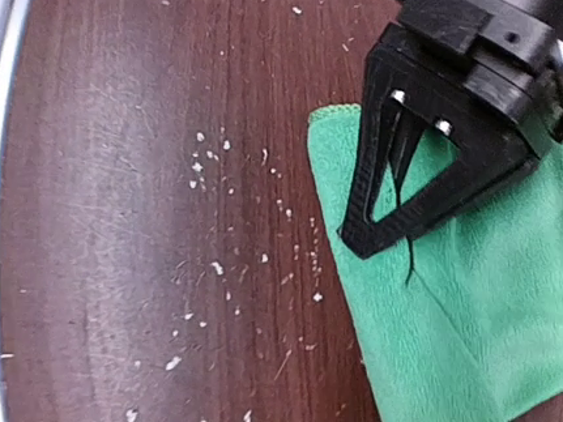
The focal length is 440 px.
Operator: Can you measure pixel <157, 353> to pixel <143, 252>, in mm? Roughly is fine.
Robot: 45 mm
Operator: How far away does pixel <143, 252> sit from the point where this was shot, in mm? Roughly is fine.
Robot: 192 mm
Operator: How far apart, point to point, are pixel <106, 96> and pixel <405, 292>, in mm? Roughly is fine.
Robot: 168 mm
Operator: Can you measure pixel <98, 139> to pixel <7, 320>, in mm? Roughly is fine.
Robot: 98 mm
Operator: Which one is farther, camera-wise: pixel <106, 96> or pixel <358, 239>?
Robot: pixel <106, 96>
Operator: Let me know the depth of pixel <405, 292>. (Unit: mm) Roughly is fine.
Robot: 166 mm
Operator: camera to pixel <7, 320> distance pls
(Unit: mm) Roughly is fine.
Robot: 180 mm
